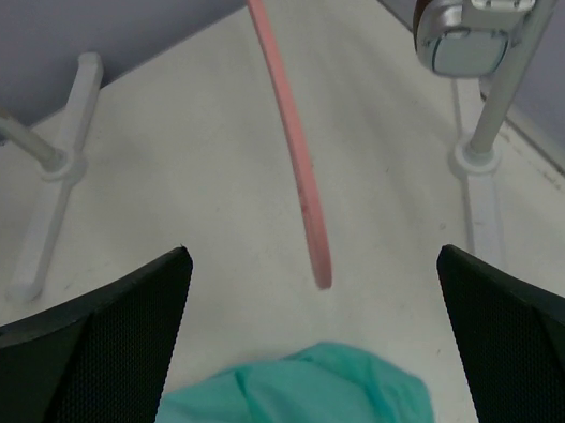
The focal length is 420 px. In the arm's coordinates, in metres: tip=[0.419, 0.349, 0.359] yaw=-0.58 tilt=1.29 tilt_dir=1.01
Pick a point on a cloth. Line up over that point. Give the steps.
Cloth: at (332, 392)
Where the gripper would land: (342, 335)
Error right in the picture ≈ -0.010 m
Error up in the picture ≈ -0.058 m
Picture right, in the arm's axes = (cos(yaw), sin(yaw)) = (cos(-0.58), sin(-0.58)) = (0.836, -0.548)
Picture up, in the arm's axes = (-sin(yaw), cos(yaw)) = (0.548, 0.836)
Move = error right × picture right + error up × picture up = -0.010 × (0.836, -0.548) + (-0.058) × (0.548, 0.836) = (-0.040, -0.043) m
New position = tip + move = (0.419, 0.349) + (-0.040, -0.043) = (0.379, 0.306) m
Length of the move = √((-0.040)² + (-0.043)²) = 0.059 m
Lined up already (within 0.02 m)? 0.059 ≥ 0.02, so no
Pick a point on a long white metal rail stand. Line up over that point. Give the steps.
Long white metal rail stand: at (475, 154)
Where the gripper would land: (342, 335)
Error right in the picture ≈ 0.162 m
Error up in the picture ≈ 0.197 m
Picture right, in the arm's axes = (cos(yaw), sin(yaw)) = (cos(-0.58), sin(-0.58)) = (0.836, -0.548)
Picture up, in the arm's axes = (-sin(yaw), cos(yaw)) = (0.548, 0.836)
Move = error right × picture right + error up × picture up = 0.162 × (0.836, -0.548) + 0.197 × (0.548, 0.836) = (0.243, 0.076) m
New position = tip + move = (0.419, 0.349) + (0.243, 0.076) = (0.662, 0.425) m
Length of the move = √(0.243² + 0.076²) = 0.255 m
Lined up already (within 0.02 m)? 0.255 ≥ 0.02, so no
